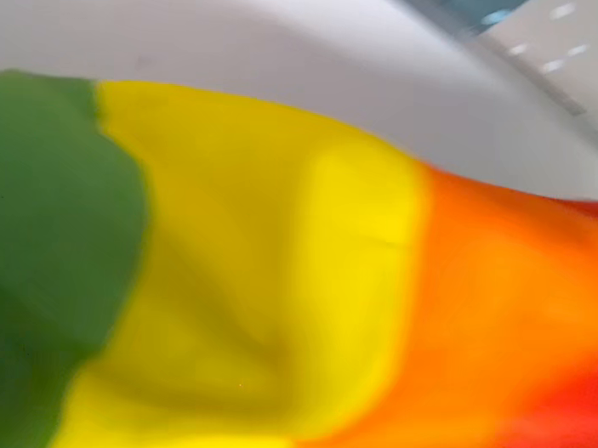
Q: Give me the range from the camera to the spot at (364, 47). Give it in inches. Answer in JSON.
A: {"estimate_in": 9.8}
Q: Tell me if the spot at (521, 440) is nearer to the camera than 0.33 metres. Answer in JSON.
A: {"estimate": true}
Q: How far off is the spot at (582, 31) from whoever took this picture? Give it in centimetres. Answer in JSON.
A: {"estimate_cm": 35.4}
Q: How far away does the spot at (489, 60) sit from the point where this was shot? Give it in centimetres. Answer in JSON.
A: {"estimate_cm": 34.6}
